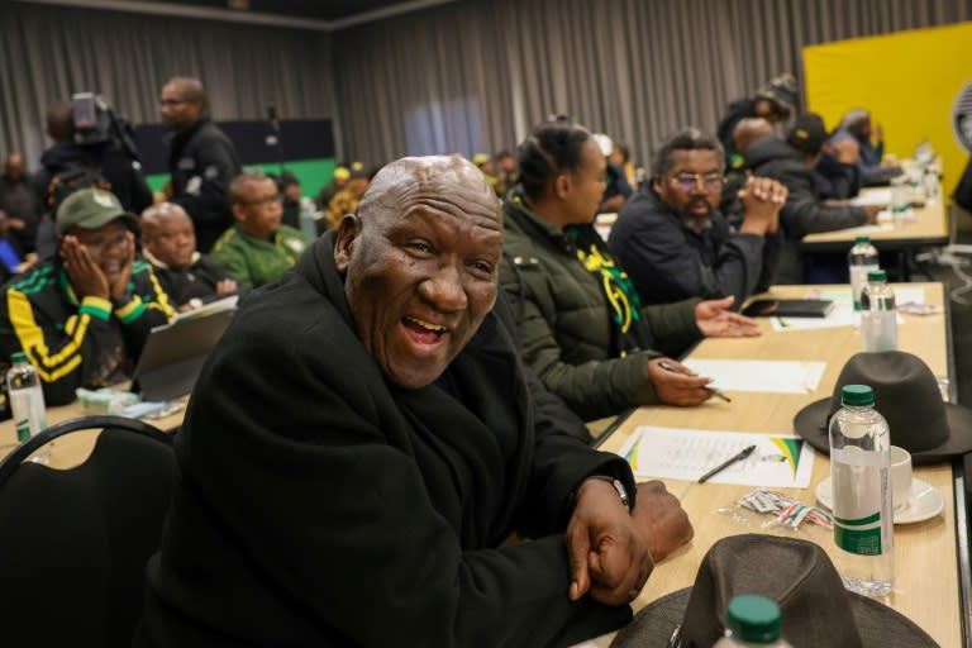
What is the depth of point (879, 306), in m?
2.09
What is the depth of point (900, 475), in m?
1.29
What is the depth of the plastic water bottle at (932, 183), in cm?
575.0
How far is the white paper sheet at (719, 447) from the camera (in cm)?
160.4
